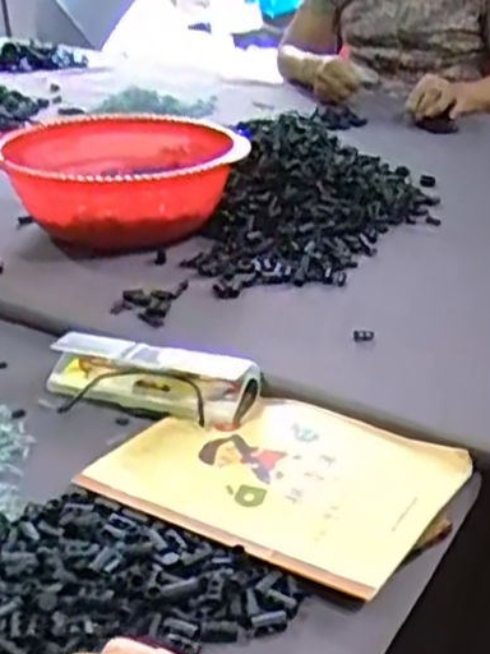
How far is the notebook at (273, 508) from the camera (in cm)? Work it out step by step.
Opposite edges: (74, 481), (472, 467)
Physical size ≈ 25.1 cm
Size in pixels = √((472 − 74)² + (481 − 467)²) = 398 px
Focal length ≈ 850 px
Distance from the camera = focal length × physical size / size in pixels = 850 × 25.1 / 398 = 53.6 cm
